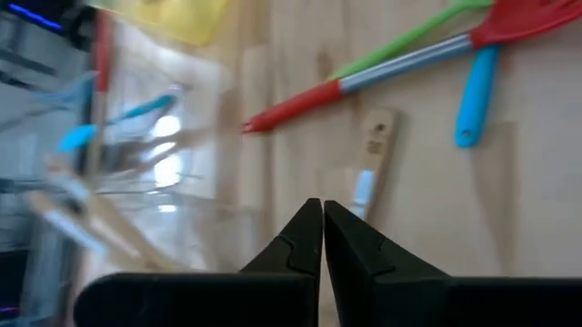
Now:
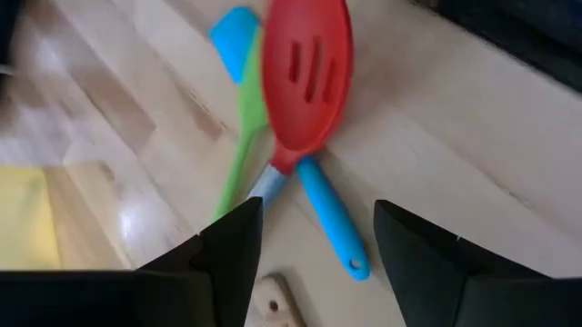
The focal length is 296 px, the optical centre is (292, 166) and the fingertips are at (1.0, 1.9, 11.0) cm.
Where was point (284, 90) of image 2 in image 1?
out of view
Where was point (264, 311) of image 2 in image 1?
[369, 126]
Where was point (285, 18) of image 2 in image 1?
out of view
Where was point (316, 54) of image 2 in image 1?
out of view
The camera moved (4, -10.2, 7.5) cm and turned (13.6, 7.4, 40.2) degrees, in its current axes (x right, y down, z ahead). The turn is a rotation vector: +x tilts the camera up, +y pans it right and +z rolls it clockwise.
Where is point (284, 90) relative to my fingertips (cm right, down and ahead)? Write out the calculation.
Same point in image 1: out of view, so can't triangulate
Estimated depth ≈ 17.5 cm
Right of the camera = (x - centre x) × depth / focal length = (284 - 292) × 17.5 / 296 = -0.5 cm
Down from the camera = (y - centre y) × depth / focal length = (90 - 166) × 17.5 / 296 = -4.5 cm
Offset = (right, down, depth) - fingertips = (-0.5, -4.5, 17.5) - (1.0, 1.9, 11.0) = (-1.5, -6.4, 6.5) cm
Between the fingers? no
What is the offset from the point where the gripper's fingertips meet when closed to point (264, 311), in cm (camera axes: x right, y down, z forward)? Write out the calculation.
Same point in image 1: (369, 126)
Lens distortion: small
Without the rotation = (369, 126) rotated by (-13.6, -7.4, -40.2) degrees = (312, 165)
Parallax in y = 165 - 311 = -146 px
Pixels from centre = 165 - 166 = -1 px
Depth = (focal length × move down - pixels from centre × move ahead) / parallax = (296 × (-10.2) - (-1) × 7.5) / (-146) = (-3019.2 - (-7.5)) / (-146) = -3011.7 / (-146) = 20.6 cm
Right of the camera = (x - centre x) × depth / focal length = (264 - 292) × 20.6 / 296 = -1.9 cm
Down from the camera = (y - centre y) × depth / focal length = (311 - 166) × 20.6 / 296 = 10.1 cm
Offset = (right, down, depth) - fingertips = (-1.9, 10.1, 20.6) - (1.0, 1.9, 11.0) = (-2.9, 8.2, 9.6) cm
Between the fingers? no
